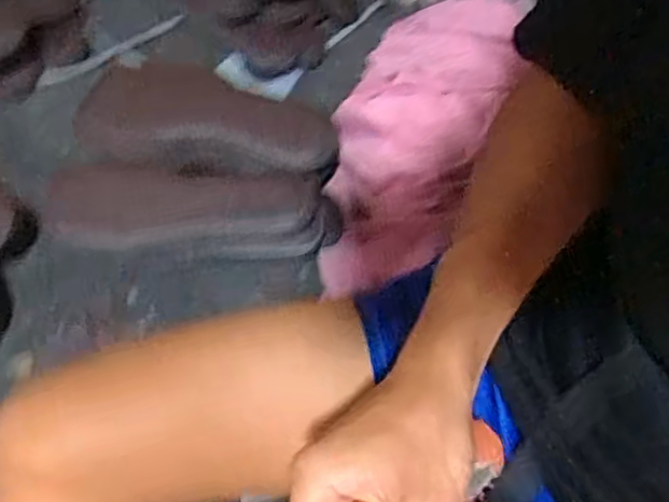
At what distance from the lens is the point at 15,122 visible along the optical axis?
76.7cm

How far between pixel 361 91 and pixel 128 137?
233mm

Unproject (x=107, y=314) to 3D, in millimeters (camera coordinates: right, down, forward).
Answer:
(-223, 62, 699)

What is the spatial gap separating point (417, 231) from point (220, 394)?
271 mm

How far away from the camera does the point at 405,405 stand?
32.4 cm

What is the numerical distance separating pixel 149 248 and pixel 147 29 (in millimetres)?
285

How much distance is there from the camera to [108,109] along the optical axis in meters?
0.692

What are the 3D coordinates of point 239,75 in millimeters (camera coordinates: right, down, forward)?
(-107, -198, 807)

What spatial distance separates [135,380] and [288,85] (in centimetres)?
46.9

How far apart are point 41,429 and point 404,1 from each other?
624 mm

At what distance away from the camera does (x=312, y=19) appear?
802 millimetres

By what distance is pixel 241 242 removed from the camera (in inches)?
26.69

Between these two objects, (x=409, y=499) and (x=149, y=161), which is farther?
(x=149, y=161)

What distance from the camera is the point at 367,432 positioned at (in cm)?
32.1

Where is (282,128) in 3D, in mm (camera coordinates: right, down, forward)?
(-49, -116, 676)

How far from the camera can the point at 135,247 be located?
0.693 meters

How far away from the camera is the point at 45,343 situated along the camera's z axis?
0.682 metres

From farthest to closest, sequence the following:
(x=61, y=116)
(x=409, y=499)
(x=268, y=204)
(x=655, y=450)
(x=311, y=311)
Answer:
(x=61, y=116) > (x=268, y=204) > (x=311, y=311) > (x=655, y=450) > (x=409, y=499)

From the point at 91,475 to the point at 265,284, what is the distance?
1.031ft

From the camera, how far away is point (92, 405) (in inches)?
15.78

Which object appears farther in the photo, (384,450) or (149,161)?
(149,161)

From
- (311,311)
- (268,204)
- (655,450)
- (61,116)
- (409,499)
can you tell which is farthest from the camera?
(61,116)
